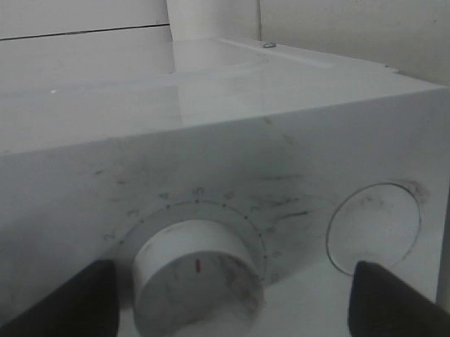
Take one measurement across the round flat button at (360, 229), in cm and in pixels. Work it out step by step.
True span ≈ 3.4 cm
Edges: (327, 238), (419, 215)
Apparent span = √((419 − 327)² + (238 − 215)²) = 95 px
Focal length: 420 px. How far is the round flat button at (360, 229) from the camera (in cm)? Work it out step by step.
Depth = focal length × true span / apparent span = 420 × 3.4 / 95 = 15.0 cm
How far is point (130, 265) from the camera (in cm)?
12.3
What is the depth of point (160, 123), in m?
0.119
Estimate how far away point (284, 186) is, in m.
0.127
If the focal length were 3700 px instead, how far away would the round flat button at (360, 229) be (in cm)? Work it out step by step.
Depth = focal length × true span / apparent span = 3700 × 3.4 / 95 = 132.4 cm
